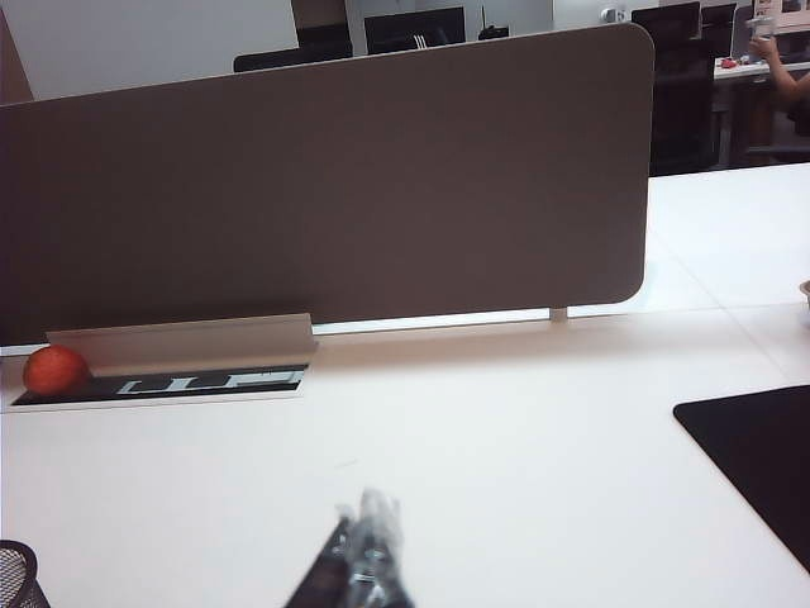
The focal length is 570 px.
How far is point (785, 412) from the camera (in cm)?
53.0
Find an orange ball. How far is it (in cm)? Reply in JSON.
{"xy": [55, 370], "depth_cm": 72.3}
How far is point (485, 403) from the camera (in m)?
0.602
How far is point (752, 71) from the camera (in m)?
3.304
